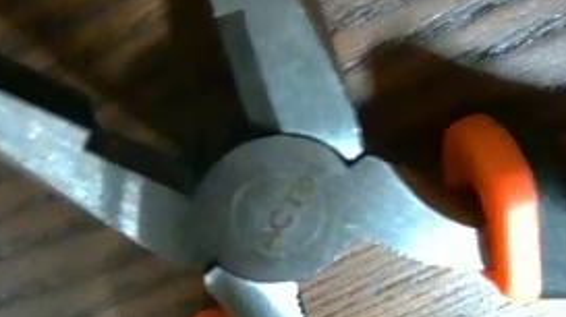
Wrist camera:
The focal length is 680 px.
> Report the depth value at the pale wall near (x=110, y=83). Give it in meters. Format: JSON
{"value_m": null}
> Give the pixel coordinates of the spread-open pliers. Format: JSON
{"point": [272, 214]}
